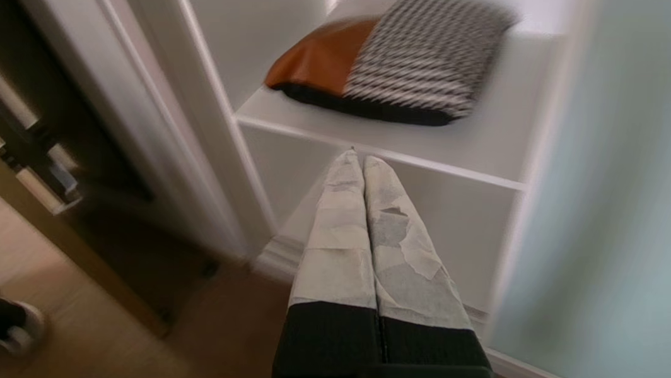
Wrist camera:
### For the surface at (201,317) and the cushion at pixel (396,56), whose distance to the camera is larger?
I think the surface at (201,317).

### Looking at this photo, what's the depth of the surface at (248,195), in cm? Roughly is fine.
I'd say 104cm.

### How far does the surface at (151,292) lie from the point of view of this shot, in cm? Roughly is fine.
Somewhere near 123cm.

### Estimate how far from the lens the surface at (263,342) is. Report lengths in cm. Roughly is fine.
107cm from the camera.

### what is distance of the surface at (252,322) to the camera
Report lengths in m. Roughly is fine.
Depth: 1.11m.

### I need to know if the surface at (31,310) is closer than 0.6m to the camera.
no

